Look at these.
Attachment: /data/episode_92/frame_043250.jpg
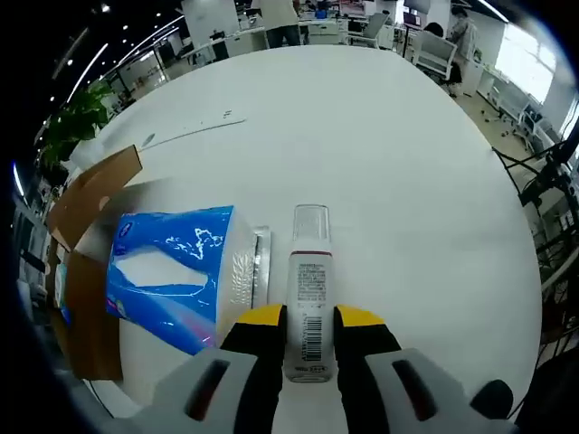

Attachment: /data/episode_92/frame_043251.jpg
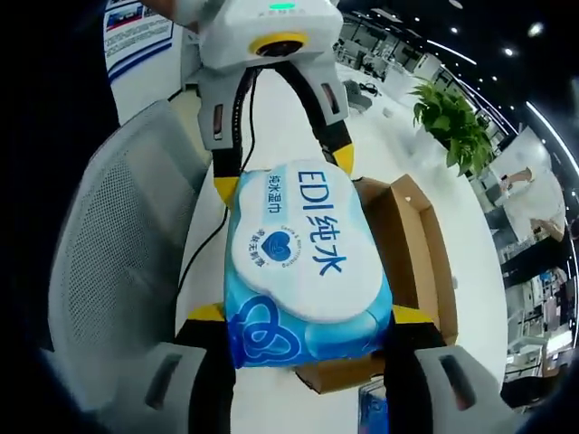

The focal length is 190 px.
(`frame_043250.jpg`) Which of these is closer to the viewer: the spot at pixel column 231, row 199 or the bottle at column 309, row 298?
the bottle at column 309, row 298
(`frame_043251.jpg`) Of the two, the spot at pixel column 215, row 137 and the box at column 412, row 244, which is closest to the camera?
the spot at pixel column 215, row 137
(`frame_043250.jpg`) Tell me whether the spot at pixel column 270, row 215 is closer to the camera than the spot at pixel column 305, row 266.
no
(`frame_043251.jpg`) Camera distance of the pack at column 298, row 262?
8.3 cm
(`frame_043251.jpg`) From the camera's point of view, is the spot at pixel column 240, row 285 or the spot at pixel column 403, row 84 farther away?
the spot at pixel column 403, row 84
